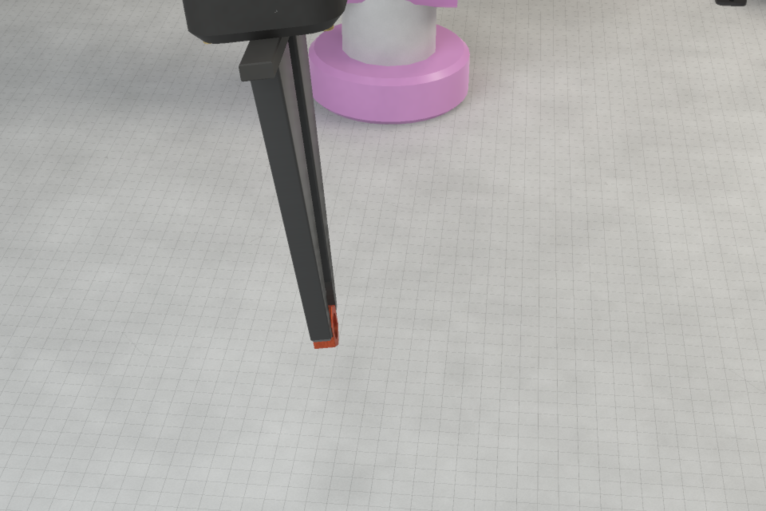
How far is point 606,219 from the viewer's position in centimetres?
94.0

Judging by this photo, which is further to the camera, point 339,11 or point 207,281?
point 207,281

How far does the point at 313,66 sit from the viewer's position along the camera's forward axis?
3.476 ft

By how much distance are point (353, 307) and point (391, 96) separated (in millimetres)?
228

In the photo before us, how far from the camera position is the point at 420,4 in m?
1.03

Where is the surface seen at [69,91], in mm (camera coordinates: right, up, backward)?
(-226, 118, -1089)

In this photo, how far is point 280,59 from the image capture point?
513 millimetres

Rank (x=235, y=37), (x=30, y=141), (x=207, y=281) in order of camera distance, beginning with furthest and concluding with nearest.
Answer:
(x=30, y=141) → (x=207, y=281) → (x=235, y=37)

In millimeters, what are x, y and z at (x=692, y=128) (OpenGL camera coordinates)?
(215, 88, -1048)

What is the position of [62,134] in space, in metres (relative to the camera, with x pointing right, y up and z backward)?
(-0.219, 0.083, -1.031)

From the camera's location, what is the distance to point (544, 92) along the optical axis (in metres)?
1.09

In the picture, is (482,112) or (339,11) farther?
(482,112)

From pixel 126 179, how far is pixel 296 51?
0.44 m

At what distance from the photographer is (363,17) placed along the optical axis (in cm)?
103.4

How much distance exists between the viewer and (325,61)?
3.456 ft

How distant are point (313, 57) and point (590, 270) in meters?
0.28

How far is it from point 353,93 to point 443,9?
21.8cm

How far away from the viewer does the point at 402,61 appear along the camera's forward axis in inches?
41.24

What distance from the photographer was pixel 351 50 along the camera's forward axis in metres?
1.05

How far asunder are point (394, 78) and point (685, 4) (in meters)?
0.33

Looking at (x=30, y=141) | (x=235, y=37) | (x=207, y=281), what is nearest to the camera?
(x=235, y=37)

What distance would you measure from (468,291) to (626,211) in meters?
0.14

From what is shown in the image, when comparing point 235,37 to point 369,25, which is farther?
point 369,25
